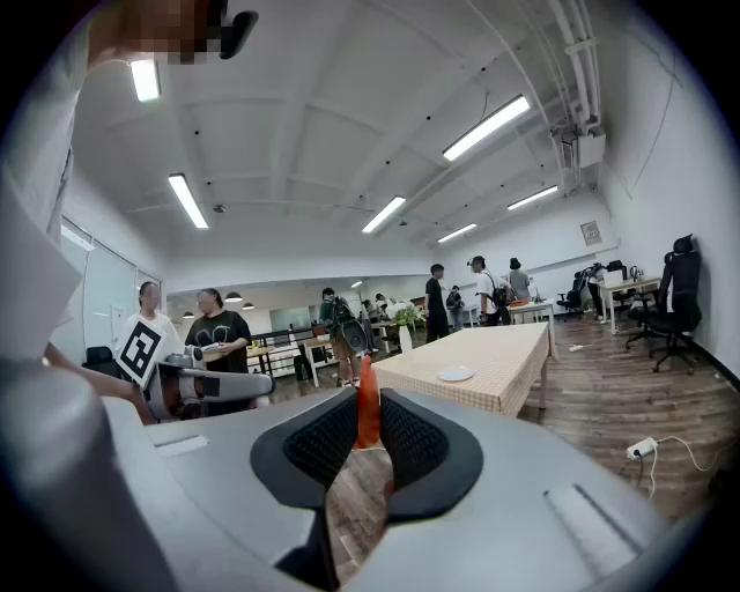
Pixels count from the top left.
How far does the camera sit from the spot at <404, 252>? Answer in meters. 5.515 meters
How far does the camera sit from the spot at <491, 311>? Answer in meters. 2.413 meters
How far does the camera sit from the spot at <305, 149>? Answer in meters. 2.199 meters
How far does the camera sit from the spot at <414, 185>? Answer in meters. 3.343 meters
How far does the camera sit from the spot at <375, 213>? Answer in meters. 3.126 meters
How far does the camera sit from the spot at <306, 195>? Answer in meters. 3.294 meters
